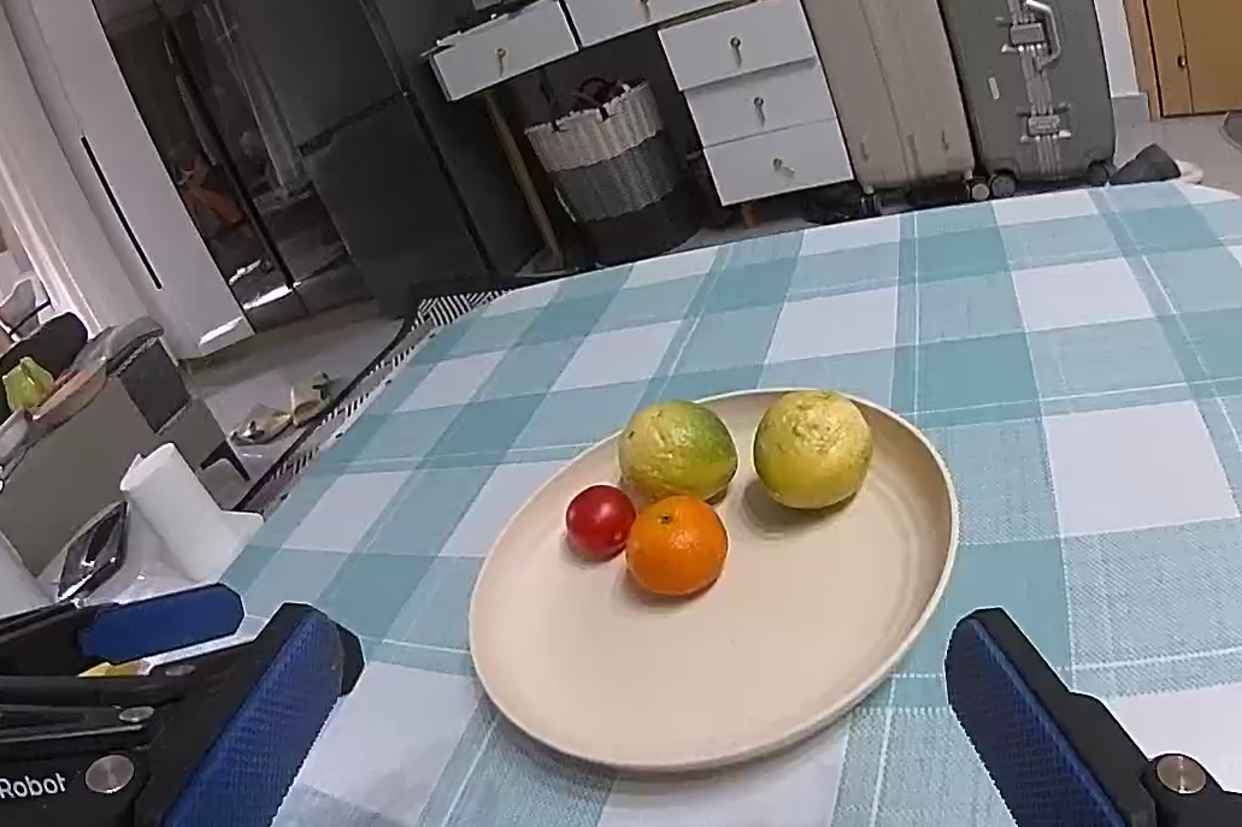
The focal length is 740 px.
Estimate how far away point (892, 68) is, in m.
1.680
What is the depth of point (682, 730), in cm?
25.8
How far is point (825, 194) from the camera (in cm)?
205.4
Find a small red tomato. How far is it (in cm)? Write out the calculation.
Location: (599, 517)
Edge pixels: (584, 557), (610, 487)
Size in pixels = sqrt((610 - 584)**2 + (557 - 487)**2) = 75 px
Real size ~ 3.6 cm
Distance = focal length * real size / size in pixels = 740 * 3.6 / 75 = 35.5 cm
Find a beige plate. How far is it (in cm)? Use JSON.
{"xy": [612, 674], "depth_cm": 29.2}
